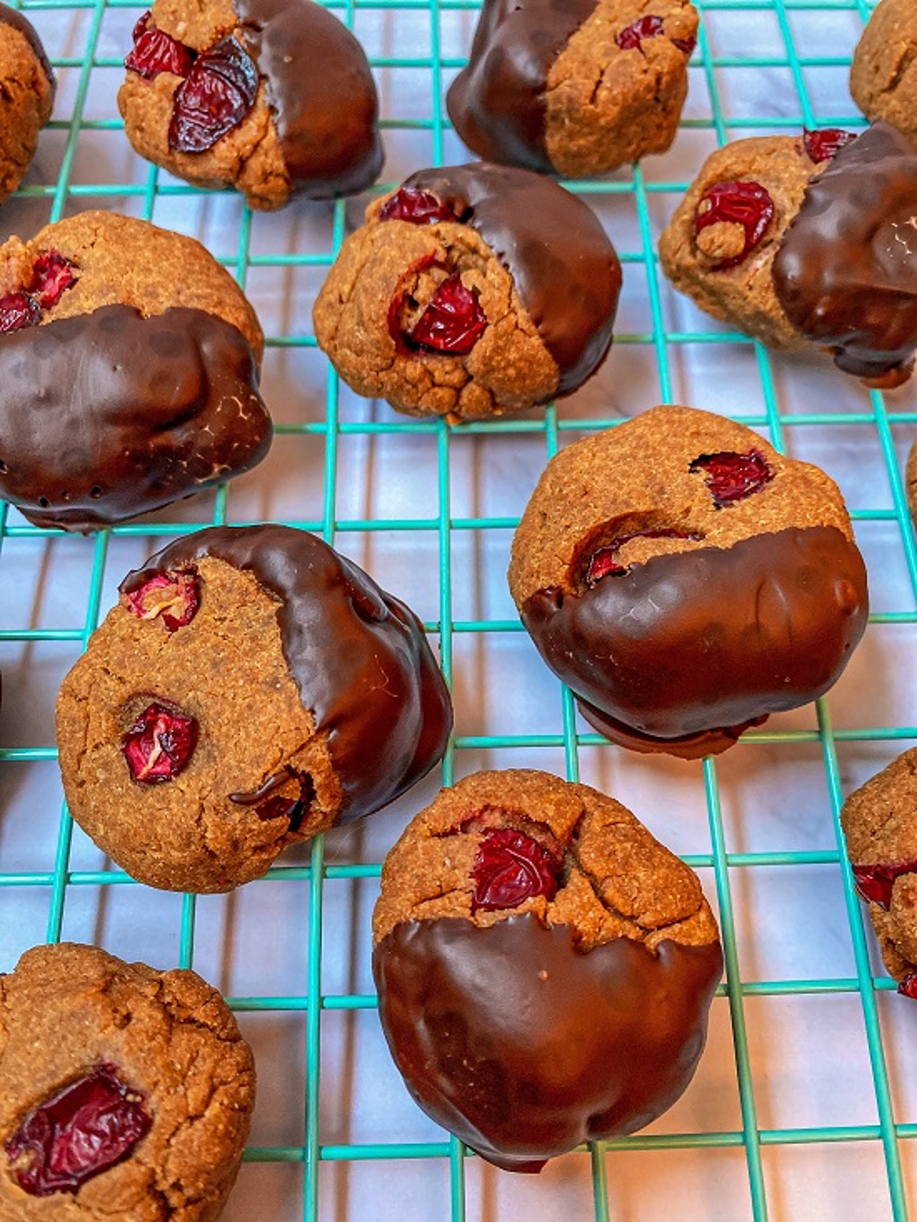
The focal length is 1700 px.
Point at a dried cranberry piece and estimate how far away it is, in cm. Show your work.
Pixel: (212, 97)
Opposite edges: (180, 152), (242, 47)
Span in the image = sqrt((242 - 180)^2 + (152 - 47)^2) = 122 px
Physical span ≈ 1.8 cm
Distance from the camera = focal length * physical span / span in the image = 1700 * 1.8 / 122 = 25.1 cm
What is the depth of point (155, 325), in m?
0.23
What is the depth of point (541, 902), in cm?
20.6
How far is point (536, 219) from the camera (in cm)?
23.9
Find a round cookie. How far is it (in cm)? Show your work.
Pixel: (539, 967)
Opposite edges: (499, 774), (576, 1144)
Span in the image = sqrt((576 - 499)^2 + (1144 - 774)^2) = 378 px
Physical span ≈ 4.6 cm
Distance from the camera = focal length * physical span / span in the image = 1700 * 4.6 / 378 = 20.7 cm
